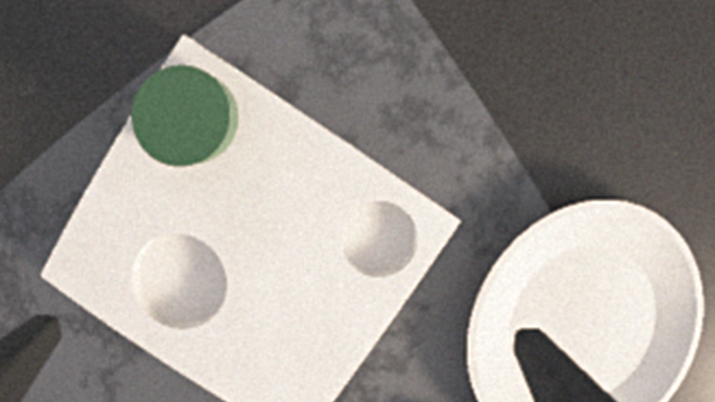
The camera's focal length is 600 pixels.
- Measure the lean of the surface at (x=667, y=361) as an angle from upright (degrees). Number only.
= 59
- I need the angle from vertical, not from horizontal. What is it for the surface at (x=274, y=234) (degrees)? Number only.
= 90
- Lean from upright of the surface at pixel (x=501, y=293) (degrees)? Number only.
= 60
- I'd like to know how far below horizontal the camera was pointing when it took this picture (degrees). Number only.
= 83
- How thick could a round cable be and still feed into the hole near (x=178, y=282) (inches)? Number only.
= 2.0
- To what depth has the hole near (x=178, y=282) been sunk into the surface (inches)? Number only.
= 0.5
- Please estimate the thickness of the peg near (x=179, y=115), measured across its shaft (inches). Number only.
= 1.8
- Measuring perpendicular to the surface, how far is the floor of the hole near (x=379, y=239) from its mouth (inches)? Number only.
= 0.5
